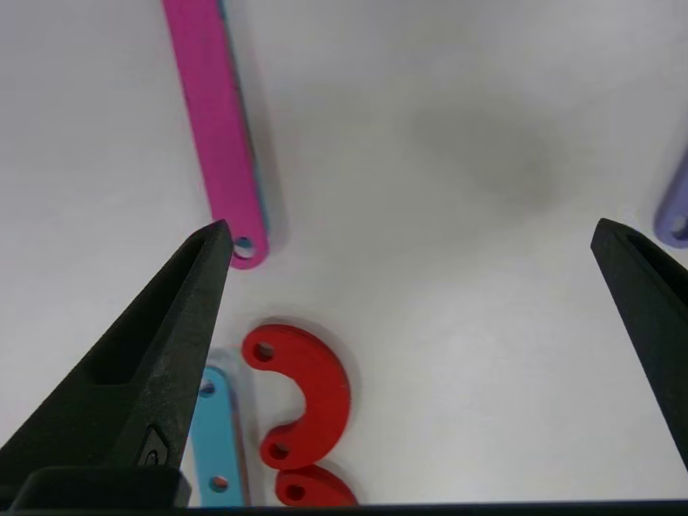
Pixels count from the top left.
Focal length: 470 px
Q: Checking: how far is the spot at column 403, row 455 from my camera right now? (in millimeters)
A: 222
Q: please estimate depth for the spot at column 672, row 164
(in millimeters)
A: 176
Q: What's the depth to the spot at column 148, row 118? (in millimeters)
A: 201
